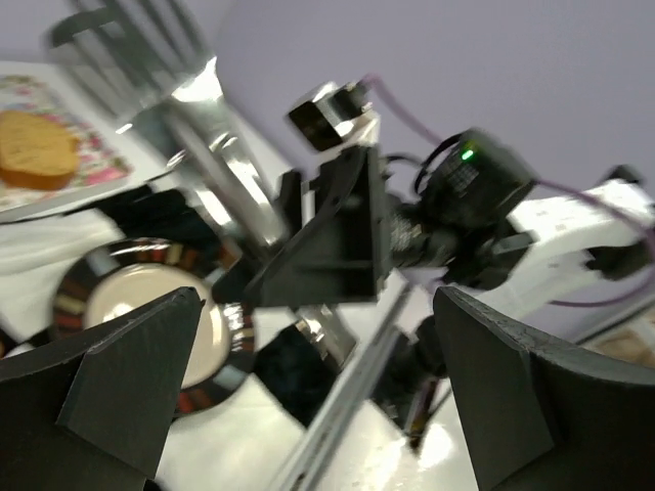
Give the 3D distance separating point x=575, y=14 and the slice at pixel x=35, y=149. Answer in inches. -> I'd say 32.2in.
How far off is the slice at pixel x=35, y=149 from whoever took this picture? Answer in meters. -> Close to 0.484m.
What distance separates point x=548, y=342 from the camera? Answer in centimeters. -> Estimated at 8.9cm.
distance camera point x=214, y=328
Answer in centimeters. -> Roughly 48.6cm from the viewpoint.
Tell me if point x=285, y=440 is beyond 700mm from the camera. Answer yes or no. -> No
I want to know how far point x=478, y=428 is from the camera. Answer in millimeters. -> It's roughly 105mm from the lens.
